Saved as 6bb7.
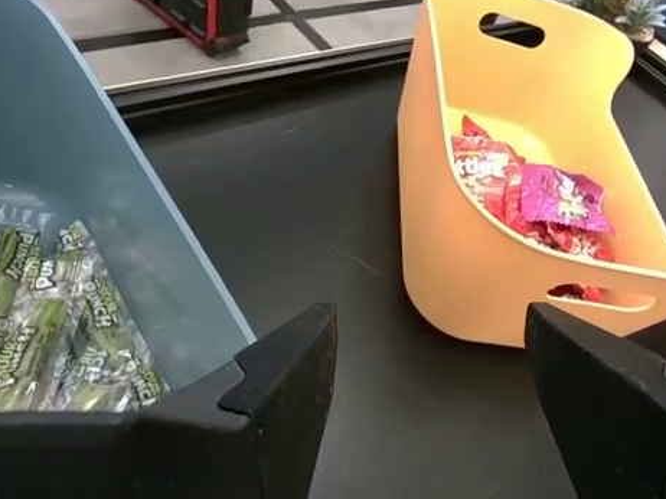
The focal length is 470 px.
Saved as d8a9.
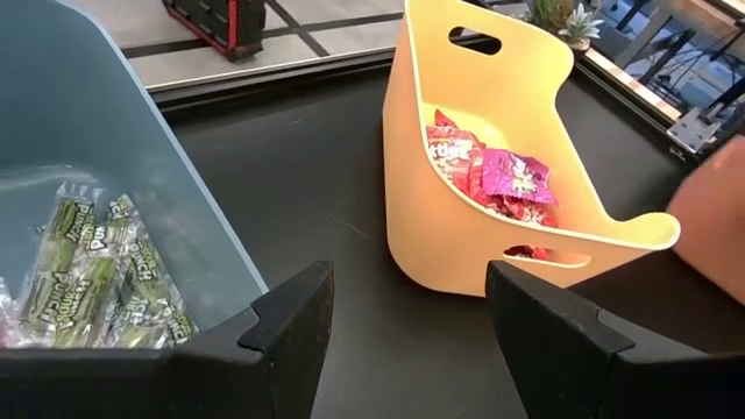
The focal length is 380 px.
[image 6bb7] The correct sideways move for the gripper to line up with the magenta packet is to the right.
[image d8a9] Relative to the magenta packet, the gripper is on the left.
